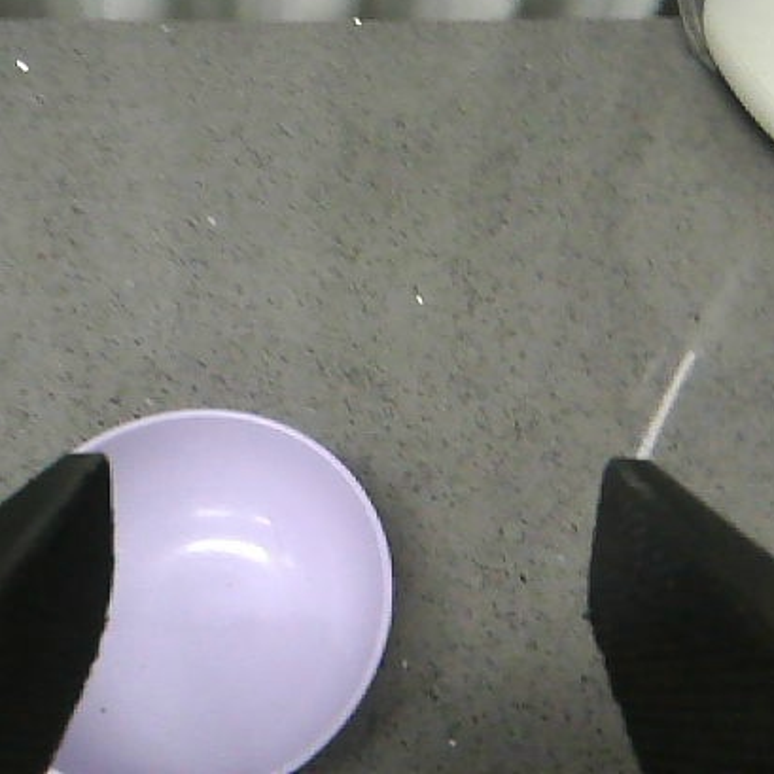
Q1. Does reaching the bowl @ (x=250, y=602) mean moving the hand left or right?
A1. Should be left.

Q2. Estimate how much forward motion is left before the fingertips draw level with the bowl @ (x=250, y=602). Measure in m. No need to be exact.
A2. Looks like 0.19 meters.

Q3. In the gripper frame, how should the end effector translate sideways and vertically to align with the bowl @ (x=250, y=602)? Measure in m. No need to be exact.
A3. Move 0.04 meters left and 0.17 meters down.

